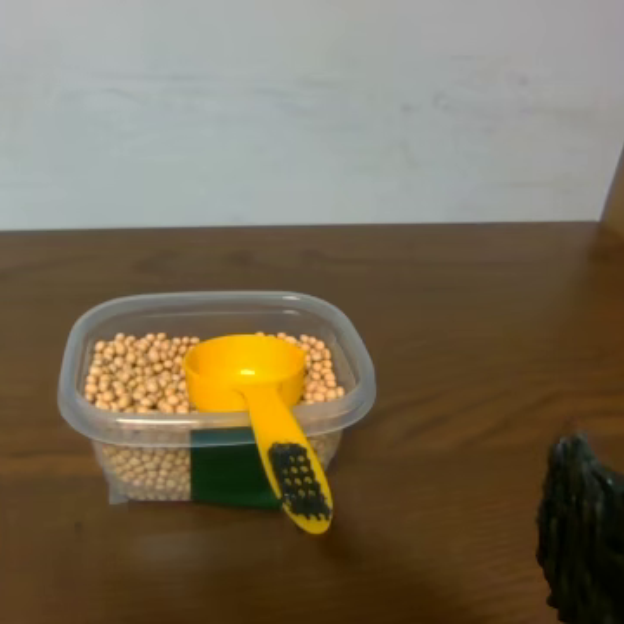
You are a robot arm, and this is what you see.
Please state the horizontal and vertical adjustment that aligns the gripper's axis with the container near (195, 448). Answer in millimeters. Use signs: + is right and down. (-26, 99)
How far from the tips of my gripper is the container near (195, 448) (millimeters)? 176
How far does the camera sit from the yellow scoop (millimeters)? 322
